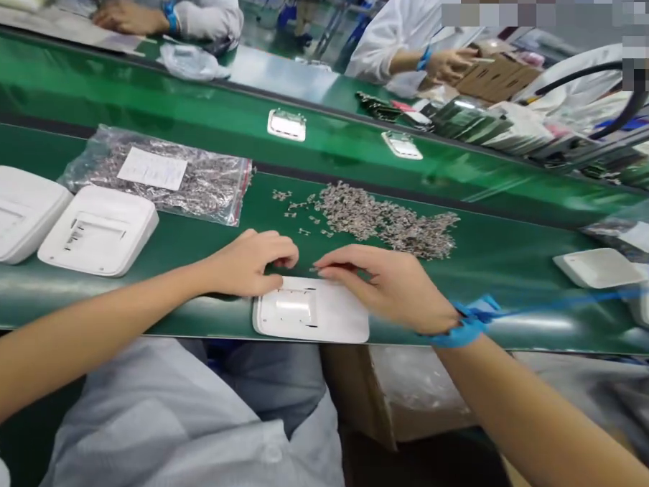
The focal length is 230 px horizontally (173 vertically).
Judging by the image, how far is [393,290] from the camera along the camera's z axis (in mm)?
237

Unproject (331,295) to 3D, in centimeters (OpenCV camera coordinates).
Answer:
(0.6, 8.4, 30.4)

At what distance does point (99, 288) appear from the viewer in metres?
0.18

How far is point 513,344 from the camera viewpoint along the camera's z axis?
0.52m

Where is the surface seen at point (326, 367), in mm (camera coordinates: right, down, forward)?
(0, 369, 556)

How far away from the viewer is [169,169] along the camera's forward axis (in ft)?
0.87

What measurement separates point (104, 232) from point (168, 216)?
0.287 ft

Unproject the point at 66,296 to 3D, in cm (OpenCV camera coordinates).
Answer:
(-26.4, 7.8, 16.3)

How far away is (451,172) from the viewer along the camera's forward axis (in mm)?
1151

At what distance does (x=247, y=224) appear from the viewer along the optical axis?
37.3 centimetres

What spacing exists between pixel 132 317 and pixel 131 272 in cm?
8.4

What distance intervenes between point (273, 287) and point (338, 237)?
203mm

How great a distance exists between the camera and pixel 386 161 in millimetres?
1376

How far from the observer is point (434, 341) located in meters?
0.24

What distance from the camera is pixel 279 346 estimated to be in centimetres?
50.5
